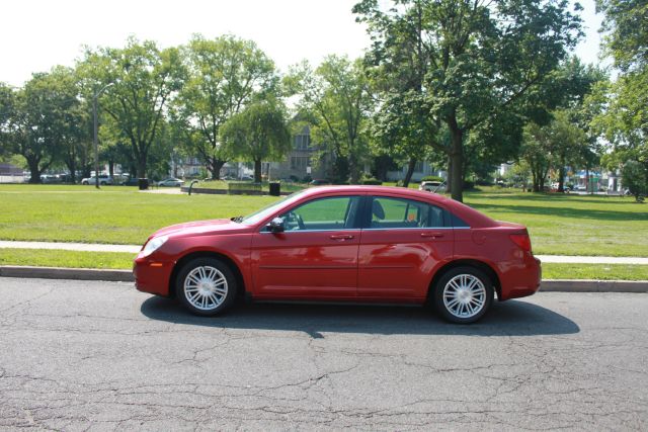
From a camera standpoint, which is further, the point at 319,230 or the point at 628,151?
the point at 628,151

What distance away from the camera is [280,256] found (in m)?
5.86

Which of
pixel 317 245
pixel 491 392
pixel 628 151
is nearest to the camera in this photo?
pixel 491 392

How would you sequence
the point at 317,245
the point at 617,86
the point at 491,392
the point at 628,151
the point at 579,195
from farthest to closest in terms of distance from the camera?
the point at 579,195 → the point at 628,151 → the point at 617,86 → the point at 317,245 → the point at 491,392

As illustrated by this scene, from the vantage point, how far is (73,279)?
8.10 meters

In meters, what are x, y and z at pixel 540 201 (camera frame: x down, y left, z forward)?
(-1.12, -17.10, 40.44)

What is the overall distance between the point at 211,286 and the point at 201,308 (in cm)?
28

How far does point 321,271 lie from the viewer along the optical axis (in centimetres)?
586

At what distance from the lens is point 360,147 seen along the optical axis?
63.7 meters

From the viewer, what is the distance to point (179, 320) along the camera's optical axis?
232 inches

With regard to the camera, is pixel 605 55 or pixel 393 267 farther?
pixel 605 55

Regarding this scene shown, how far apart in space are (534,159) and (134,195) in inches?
1921

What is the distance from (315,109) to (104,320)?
60.0 metres

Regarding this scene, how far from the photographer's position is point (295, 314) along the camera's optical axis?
6.34 m

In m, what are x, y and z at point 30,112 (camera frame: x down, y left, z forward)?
(-13.62, 38.66, 67.44)

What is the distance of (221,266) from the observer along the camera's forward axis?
593 cm

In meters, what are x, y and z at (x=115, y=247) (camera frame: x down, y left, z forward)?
(0.66, 4.36, 10.72)

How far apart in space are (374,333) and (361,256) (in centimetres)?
87

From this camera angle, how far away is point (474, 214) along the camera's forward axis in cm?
616

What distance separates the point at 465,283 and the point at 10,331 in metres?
4.96

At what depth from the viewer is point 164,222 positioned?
50.2ft

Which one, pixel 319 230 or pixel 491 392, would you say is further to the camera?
pixel 319 230

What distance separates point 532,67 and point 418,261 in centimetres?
3000
